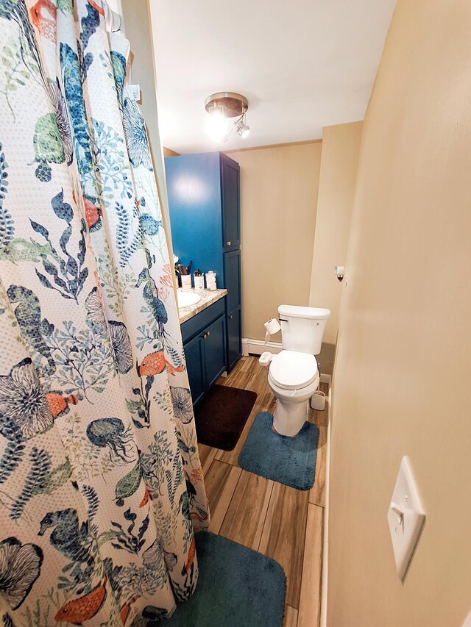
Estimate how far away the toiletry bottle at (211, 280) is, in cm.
228.3
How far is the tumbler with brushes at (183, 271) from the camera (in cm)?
232.4
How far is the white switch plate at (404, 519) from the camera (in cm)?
32.8
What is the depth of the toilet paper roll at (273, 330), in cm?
217.4
